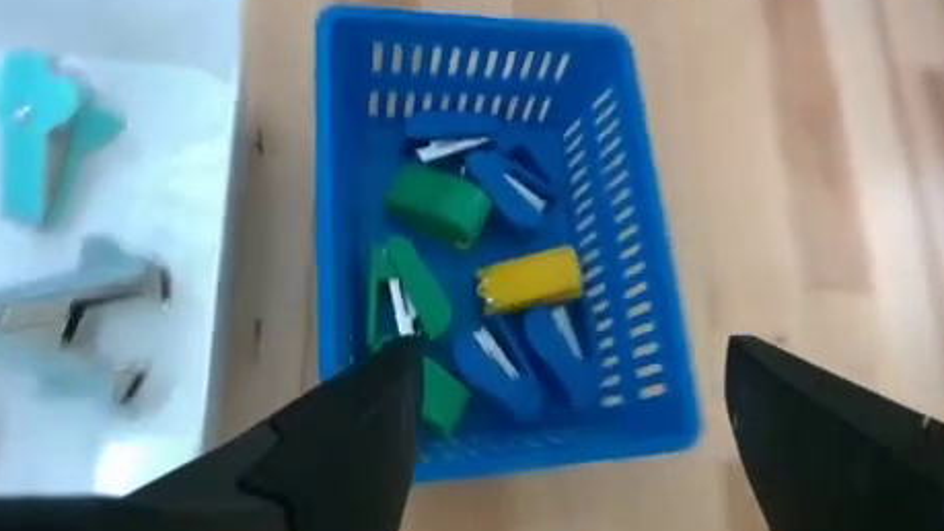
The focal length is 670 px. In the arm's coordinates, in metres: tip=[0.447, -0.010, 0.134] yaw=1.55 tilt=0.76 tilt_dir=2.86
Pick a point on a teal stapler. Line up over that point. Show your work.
Teal stapler: at (40, 130)
Going straight down, the gripper lands at: (468, 438)
Error right in the image ≈ -0.139 m
Error up in the image ≈ 0.086 m
Image right, in the arm's axes = (cos(yaw), sin(yaw)) = (cos(1.55), sin(1.55)) = (0.021, 1.000)
Image up, in the arm's axes = (-sin(yaw), cos(yaw)) = (-1.000, 0.021)
Move = error right · image right + error up · image up = -0.139 · (0.021, 1.000) + 0.086 · (-1.000, 0.021) = (-0.089, -0.137) m
New position = tip + move = (0.447, -0.010) + (-0.089, -0.137) = (0.358, -0.147) m
Length of the move = √((-0.089)² + (-0.137)²) = 0.163 m
Lined up before moving (within 0.02 m)? 0.163 ≥ 0.02, so no
